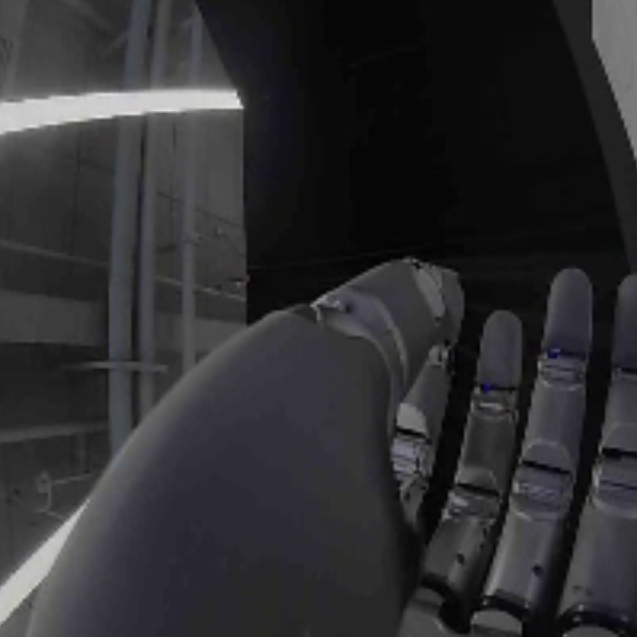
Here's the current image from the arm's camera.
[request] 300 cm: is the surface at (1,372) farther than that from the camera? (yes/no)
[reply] no
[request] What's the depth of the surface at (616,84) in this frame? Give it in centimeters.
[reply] about 28.5 cm
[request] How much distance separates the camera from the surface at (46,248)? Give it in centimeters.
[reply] about 209.8 cm
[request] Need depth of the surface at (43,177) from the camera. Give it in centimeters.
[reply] about 208.6 cm
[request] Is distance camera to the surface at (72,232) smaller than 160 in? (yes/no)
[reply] yes
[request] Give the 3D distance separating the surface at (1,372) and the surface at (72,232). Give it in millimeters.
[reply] about 745 mm
